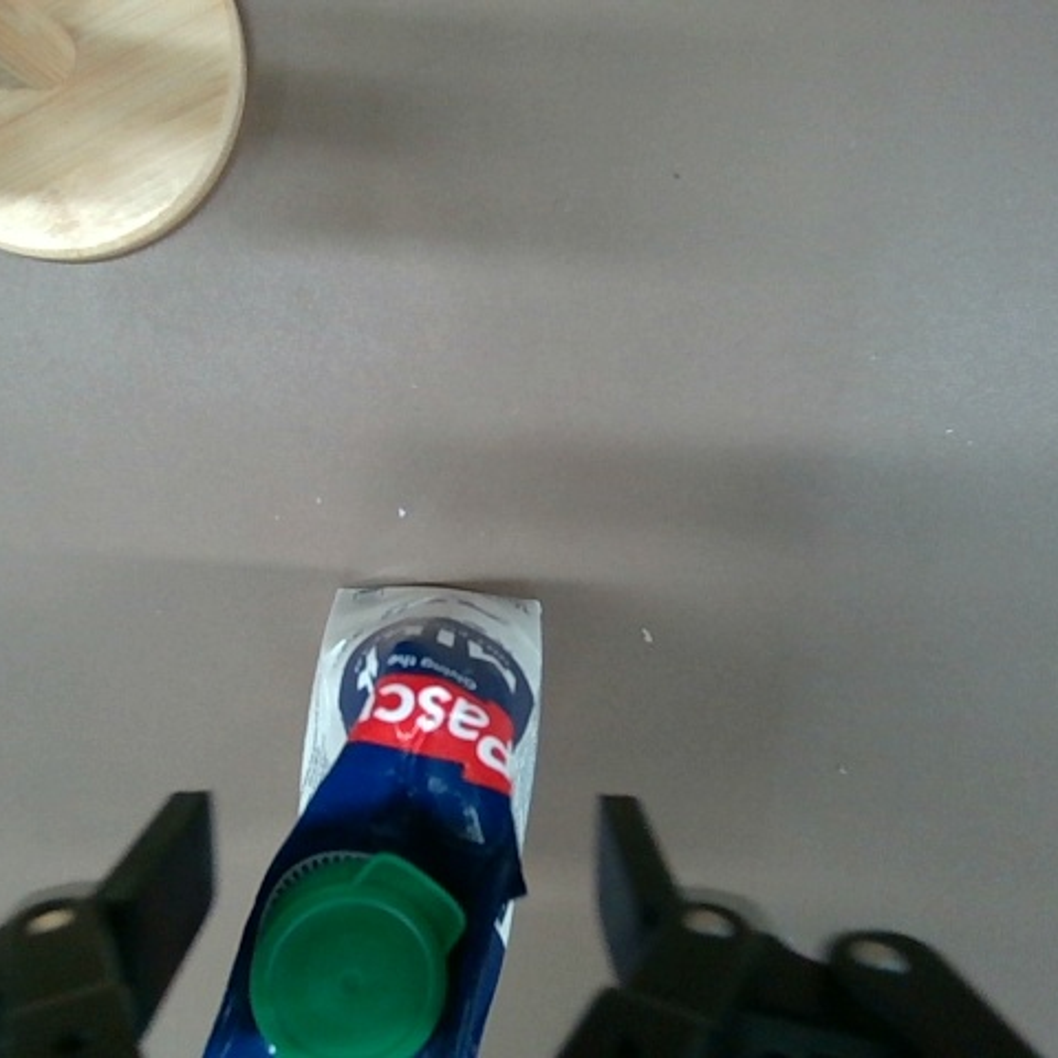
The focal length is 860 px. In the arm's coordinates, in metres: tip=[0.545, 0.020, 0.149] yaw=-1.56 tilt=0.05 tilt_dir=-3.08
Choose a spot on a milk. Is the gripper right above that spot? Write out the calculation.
Milk: at (417, 796)
Spot straight below the gripper: (403, 861)
Offset right in the picture ≈ 0.004 m
Offset up in the picture ≈ 0.022 m
Picture right, in the arm's axes = (cos(yaw), sin(yaw)) = (cos(-1.56), sin(-1.56)) = (0.011, -1.000)
Picture up, in the arm's axes = (-sin(yaw), cos(yaw)) = (1.000, 0.011)
Move = offset right × picture right + offset up × picture up = 0.004 × (0.011, -1.000) + 0.022 × (1.000, 0.011) = (0.022, -0.004) m
New position = tip + move = (0.545, 0.020) + (0.022, -0.004) = (0.567, 0.016) m
Distance to move = √(0.022² + (-0.004)²) = 0.022 m
Lined up (within 0.02 m)? 0.022 ≥ 0.02, so no
